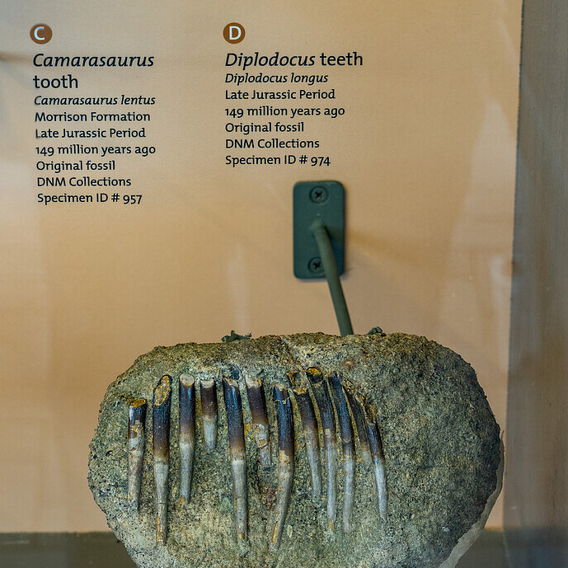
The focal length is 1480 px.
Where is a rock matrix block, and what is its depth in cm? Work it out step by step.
Position in the image: (296, 474)
Edge pixels: (89, 477), (499, 474)
Span in the image = sqrt((499 - 89)**2 + (477 - 474)**2) = 410 px
Actual span ~ 18.8 cm
Distance from the camera = focal length * actual span / span in the image = 1480 * 18.8 / 410 = 67.9 cm
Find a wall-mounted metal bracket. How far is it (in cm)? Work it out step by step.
Position in the image: (323, 212)
Edge pixels: (312, 278), (321, 181)
Span in the image = sqrt((321 - 312)**2 + (278 - 181)**2) = 97 px
Actual span ~ 5.1 cm
Distance from the camera = focal length * actual span / span in the image = 1480 * 5.1 / 97 = 77.8 cm
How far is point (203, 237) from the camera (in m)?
0.76
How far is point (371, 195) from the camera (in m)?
0.77
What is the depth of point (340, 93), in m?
0.74
